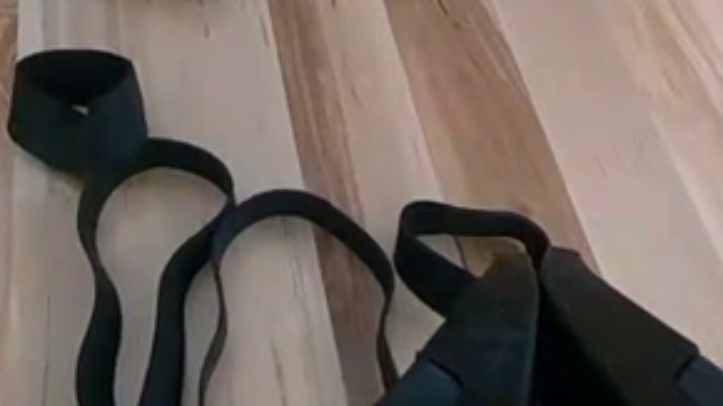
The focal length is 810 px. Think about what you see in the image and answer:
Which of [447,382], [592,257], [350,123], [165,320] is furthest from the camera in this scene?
[350,123]

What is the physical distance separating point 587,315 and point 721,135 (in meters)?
0.238

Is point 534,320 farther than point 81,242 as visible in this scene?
No

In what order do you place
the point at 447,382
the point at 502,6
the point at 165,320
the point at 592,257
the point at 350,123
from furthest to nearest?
the point at 502,6
the point at 350,123
the point at 592,257
the point at 165,320
the point at 447,382

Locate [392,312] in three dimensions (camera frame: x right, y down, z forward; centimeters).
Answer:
(1.0, 3.3, 24.8)

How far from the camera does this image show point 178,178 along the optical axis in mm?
270

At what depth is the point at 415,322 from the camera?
0.247 m

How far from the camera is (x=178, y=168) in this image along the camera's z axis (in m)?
0.269

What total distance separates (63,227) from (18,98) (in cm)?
4.4

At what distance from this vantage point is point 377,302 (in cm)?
25.0

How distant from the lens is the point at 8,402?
0.232 meters

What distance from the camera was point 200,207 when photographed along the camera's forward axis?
0.868 feet

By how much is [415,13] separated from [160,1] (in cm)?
9.5

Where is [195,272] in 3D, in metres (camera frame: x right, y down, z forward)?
(-0.048, 0.020, 0.249)

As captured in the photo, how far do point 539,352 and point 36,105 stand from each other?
0.219m

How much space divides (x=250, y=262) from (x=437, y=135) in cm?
7.8

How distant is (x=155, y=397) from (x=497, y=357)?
167mm

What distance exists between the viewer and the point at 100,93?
266 mm

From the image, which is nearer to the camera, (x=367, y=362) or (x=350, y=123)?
(x=367, y=362)

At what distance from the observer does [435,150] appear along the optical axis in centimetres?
28.0

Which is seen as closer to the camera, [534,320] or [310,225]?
[534,320]

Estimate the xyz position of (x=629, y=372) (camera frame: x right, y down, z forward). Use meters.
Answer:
(0.024, 0.015, 0.069)

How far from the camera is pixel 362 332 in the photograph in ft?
0.805
